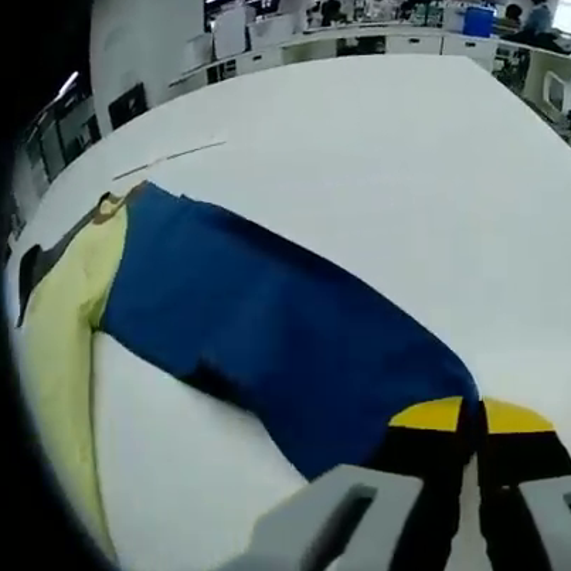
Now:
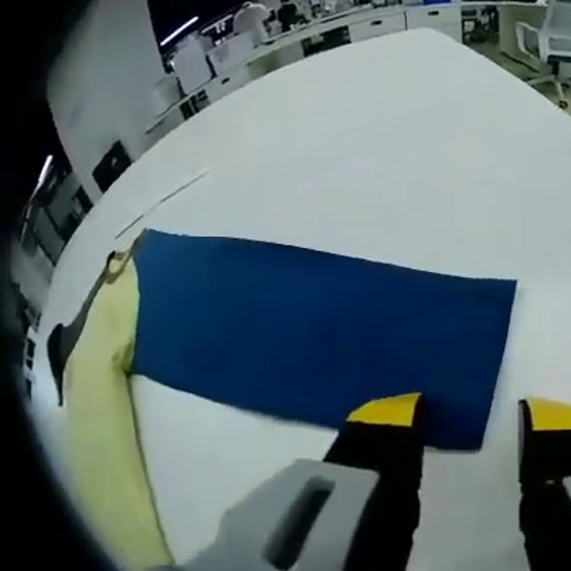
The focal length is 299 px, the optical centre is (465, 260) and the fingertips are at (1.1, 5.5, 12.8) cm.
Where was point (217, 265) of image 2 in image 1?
[209, 239]
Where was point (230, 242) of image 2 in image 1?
[227, 217]
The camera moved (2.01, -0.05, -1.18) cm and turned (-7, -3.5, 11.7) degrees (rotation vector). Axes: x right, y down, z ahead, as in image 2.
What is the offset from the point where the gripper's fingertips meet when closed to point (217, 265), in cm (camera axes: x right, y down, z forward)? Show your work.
In image 1: (209, 239)
Lens distortion: too large to triangulate
Depth by eye ≈ 18.2 cm
Right of the camera ≈ -20.3 cm
Down from the camera ≈ 0.4 cm
Offset = (right, down, depth) − fingertips = (-20.3, 0.4, 18.2) − (1.1, 5.5, 12.8) = (-21.4, -5.1, 5.4) cm
Between the fingers? no
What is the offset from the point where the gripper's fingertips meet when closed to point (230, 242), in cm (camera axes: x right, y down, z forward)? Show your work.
In image 1: (227, 217)
Lens distortion: too large to triangulate
Depth by eye ≈ 19.5 cm
Right of the camera ≈ -19.9 cm
Down from the camera ≈ -1.5 cm
Offset = (right, down, depth) − fingertips = (-19.9, -1.5, 19.5) − (1.1, 5.5, 12.8) = (-21.0, -7.0, 6.7) cm
Between the fingers? no
